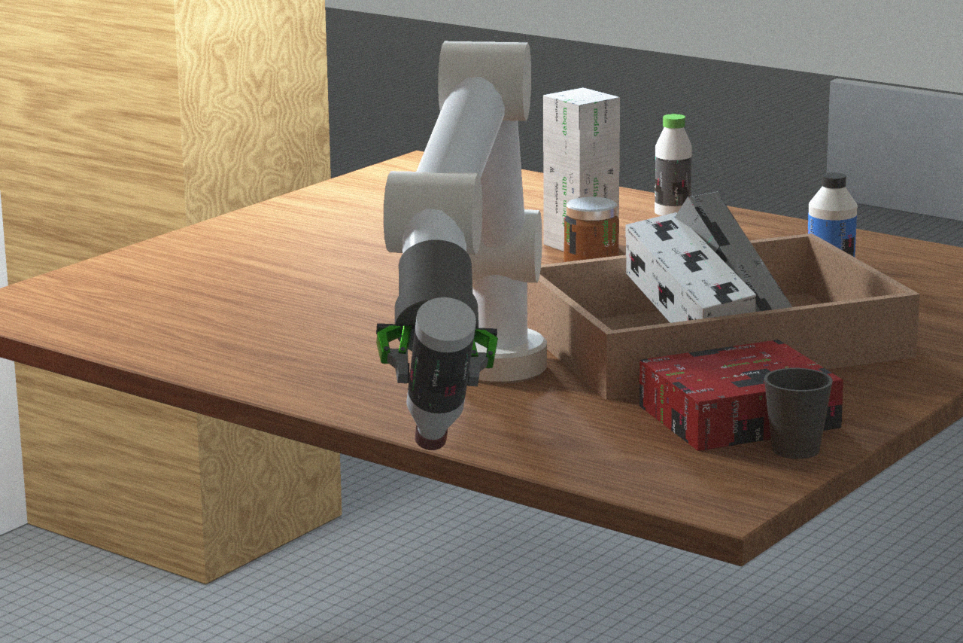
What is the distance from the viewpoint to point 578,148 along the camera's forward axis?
2.88m

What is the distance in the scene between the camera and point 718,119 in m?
7.05

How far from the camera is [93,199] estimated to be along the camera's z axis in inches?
148.39

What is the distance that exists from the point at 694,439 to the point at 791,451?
0.10 metres

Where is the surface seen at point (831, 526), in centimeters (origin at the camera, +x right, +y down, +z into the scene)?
(63.5, 37.2, 406.5)

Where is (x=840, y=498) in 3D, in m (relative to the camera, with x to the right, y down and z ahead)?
(0.357, 0.175, 2.227)

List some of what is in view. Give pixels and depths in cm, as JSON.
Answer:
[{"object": "box", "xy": [723, 392], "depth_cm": 228.4}, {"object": "bottle", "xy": [834, 214], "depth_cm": 280.7}]

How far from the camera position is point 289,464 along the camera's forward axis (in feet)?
13.06

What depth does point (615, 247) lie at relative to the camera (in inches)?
109.04

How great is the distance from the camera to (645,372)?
7.789 feet

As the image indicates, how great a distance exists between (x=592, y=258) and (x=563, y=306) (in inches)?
10.22

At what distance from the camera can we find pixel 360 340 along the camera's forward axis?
2.61 m

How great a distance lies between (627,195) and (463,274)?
1129 mm

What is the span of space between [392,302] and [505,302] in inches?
12.53

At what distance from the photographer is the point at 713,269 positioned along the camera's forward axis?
2.51 metres

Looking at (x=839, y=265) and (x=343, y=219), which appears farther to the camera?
(x=343, y=219)

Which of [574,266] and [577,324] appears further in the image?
[574,266]

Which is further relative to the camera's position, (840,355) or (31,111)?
(31,111)
